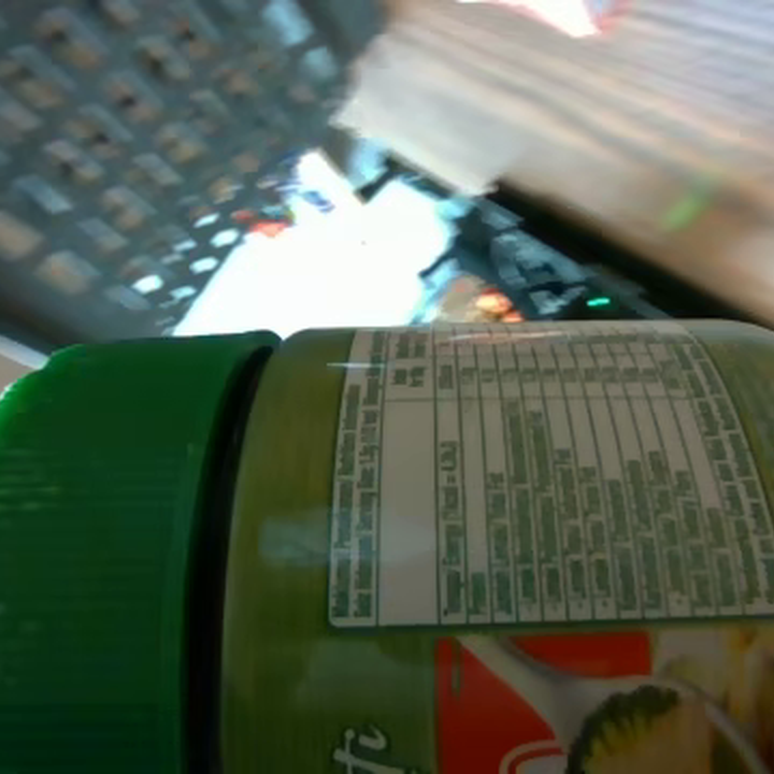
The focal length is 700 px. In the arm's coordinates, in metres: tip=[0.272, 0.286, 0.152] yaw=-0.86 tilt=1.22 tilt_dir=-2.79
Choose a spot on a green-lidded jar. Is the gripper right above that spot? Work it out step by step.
Green-lidded jar: at (448, 549)
Going straight down, the gripper lands: right of the picture
Gap right in the picture ≈ -0.013 m
Gap up in the picture ≈ 0.034 m
Picture right, in the arm's axes = (cos(yaw), sin(yaw)) = (cos(-0.86), sin(-0.86)) = (0.652, -0.758)
Picture up, in the arm's axes = (-sin(yaw), cos(yaw)) = (0.758, 0.652)
Move = gap right · picture right + gap up · picture up = -0.013 · (0.652, -0.758) + 0.034 · (0.758, 0.652) = (0.017, 0.032) m
Target = tip + move = (0.272, 0.286) + (0.017, 0.032) = (0.289, 0.318) m
Length of the move = √(0.017² + 0.032²) = 0.036 m
Lined up (within 0.02 m)? 0.036 ≥ 0.02, so no
